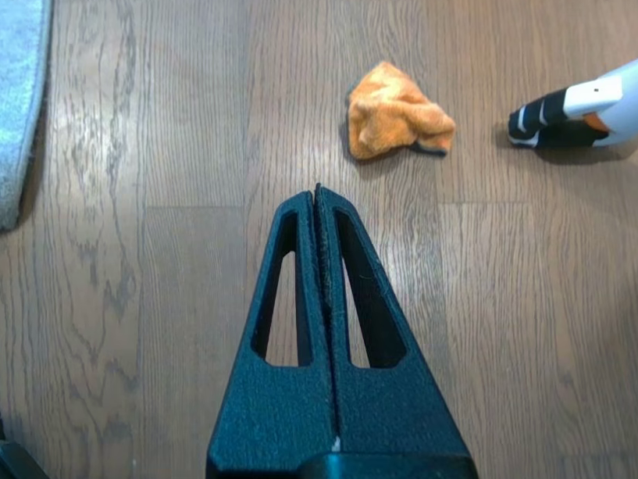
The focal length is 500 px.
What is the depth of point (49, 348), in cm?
60.8
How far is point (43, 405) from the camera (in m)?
0.595
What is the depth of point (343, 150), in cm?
65.9
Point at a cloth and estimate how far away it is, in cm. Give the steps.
Pixel: (397, 110)
Endpoints: (348, 113), (439, 106)
Apparent size = √((439 - 348)² + (113 - 106)²) = 91 px
Actual size ≈ 11.7 cm
Distance from the camera = focal length × actual size / apparent size = 500 × 11.7 / 91 = 64.3 cm
